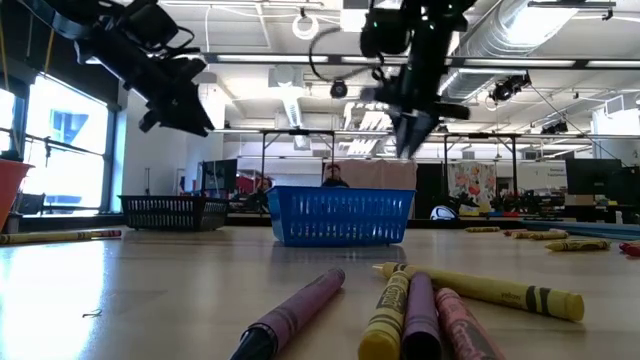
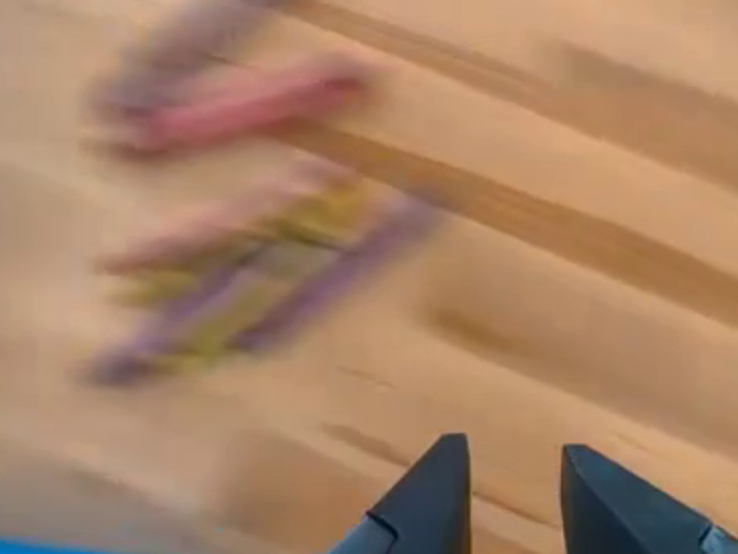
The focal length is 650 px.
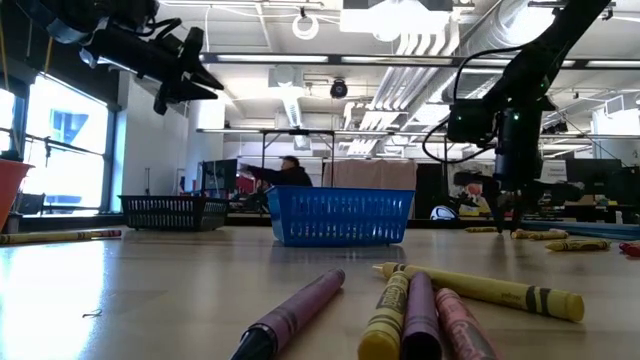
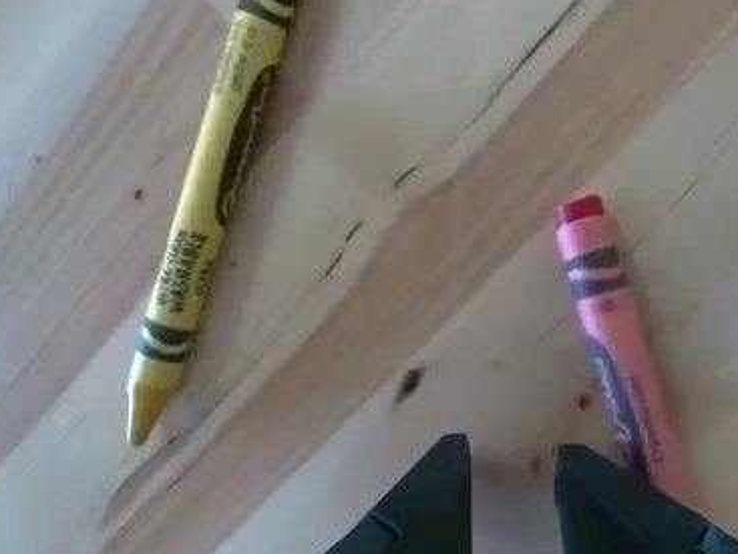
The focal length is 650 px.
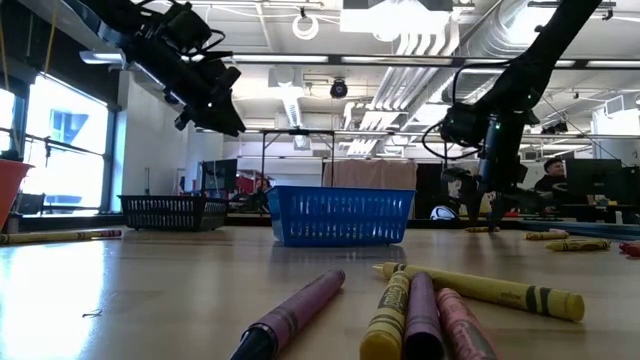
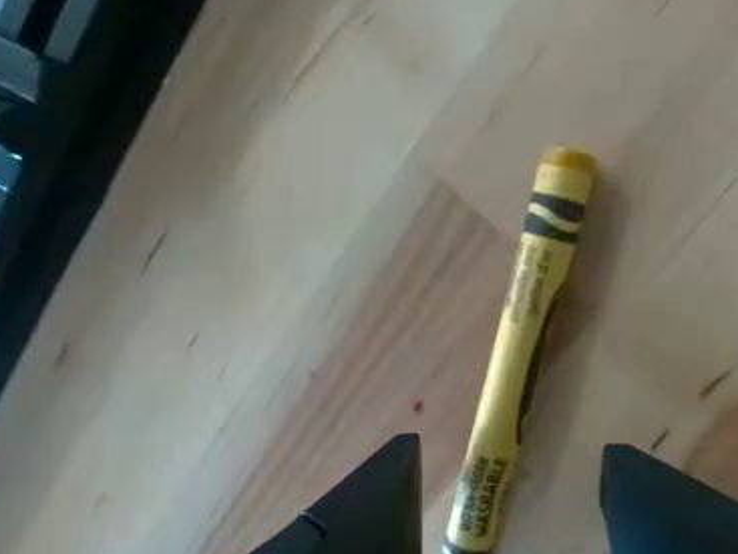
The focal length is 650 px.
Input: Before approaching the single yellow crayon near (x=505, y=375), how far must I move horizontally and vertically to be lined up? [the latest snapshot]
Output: left: 0.4 cm, then up: 1.5 cm
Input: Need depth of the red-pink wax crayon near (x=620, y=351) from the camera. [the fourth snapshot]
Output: ~10.4 cm
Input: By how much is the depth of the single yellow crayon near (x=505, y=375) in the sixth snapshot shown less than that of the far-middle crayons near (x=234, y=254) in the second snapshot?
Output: 12.0 cm
